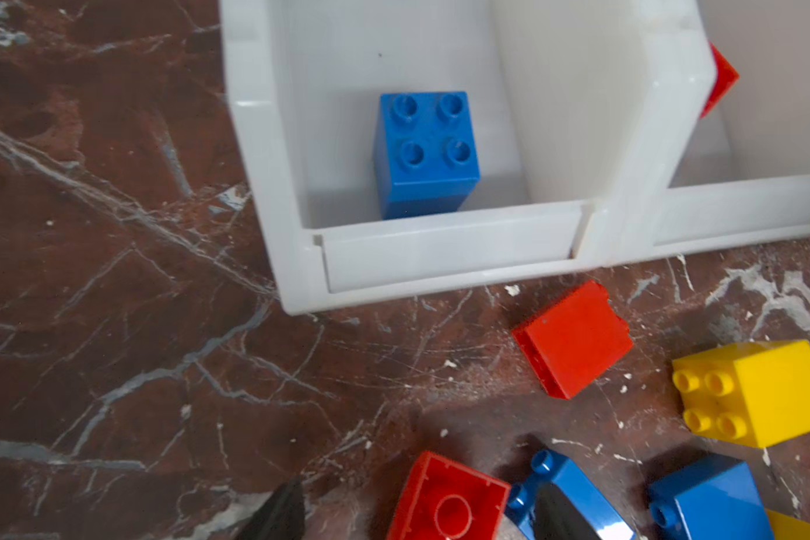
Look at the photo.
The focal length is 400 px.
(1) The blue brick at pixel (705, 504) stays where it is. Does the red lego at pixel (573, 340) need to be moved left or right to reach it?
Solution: right
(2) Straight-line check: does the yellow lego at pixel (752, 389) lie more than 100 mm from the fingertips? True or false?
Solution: true
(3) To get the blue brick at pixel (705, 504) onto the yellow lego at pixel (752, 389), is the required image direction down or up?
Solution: up
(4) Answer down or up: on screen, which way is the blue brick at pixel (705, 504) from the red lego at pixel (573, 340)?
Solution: down
